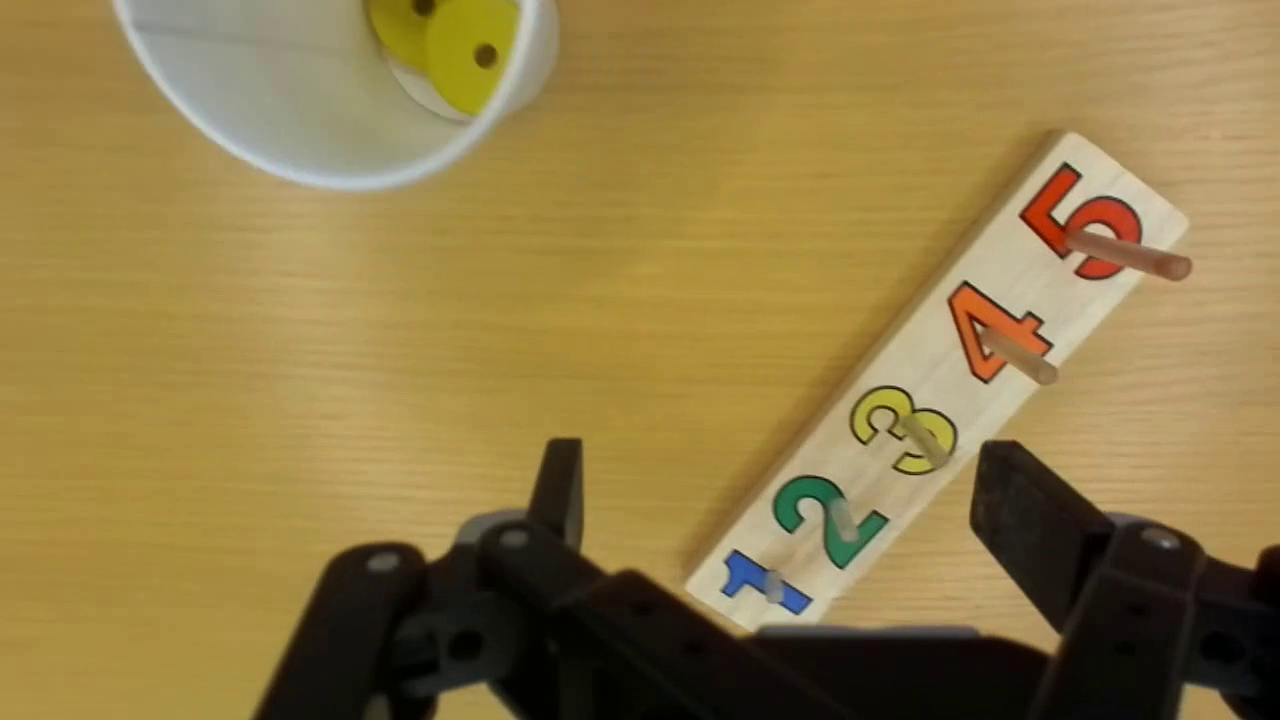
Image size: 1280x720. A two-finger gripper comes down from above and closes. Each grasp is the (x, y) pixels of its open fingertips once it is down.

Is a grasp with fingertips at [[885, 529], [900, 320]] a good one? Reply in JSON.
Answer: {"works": false, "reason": "too_narrow"}

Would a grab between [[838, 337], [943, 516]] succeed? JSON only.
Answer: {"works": true}

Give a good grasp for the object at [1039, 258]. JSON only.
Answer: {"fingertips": [[824, 359], [982, 470]]}

